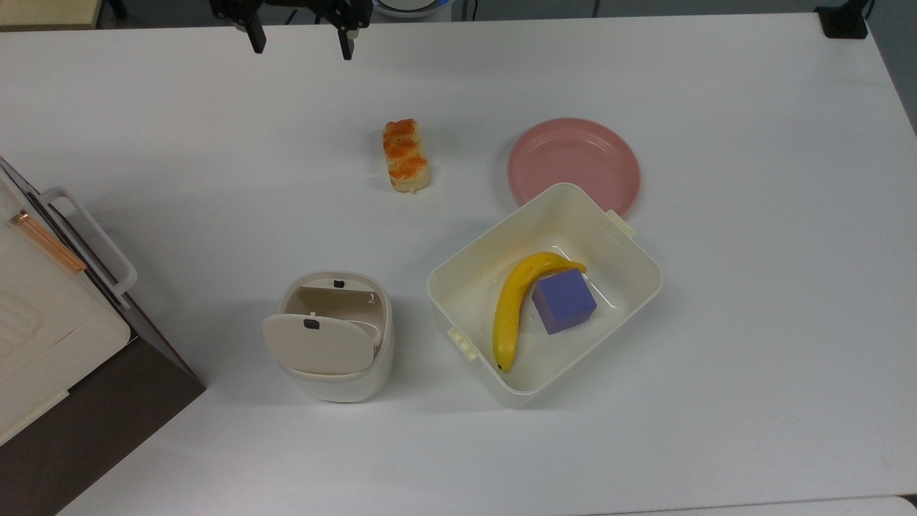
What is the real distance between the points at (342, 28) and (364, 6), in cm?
2.9
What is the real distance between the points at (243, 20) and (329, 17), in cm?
8.7
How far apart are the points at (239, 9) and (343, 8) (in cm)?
9.7
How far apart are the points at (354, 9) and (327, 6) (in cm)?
2.5
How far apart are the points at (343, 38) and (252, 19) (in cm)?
9.2
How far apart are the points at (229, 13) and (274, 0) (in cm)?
5.7
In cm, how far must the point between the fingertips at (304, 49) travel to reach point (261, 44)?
4.4
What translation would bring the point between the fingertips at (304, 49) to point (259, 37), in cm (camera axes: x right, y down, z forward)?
-4.3, -0.9, -0.9
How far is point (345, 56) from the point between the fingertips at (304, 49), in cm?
4.7
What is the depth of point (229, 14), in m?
0.614
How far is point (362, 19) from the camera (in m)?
0.596
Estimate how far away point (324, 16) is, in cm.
59.1
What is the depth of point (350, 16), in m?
0.601
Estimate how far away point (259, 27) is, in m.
0.642
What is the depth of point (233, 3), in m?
0.611
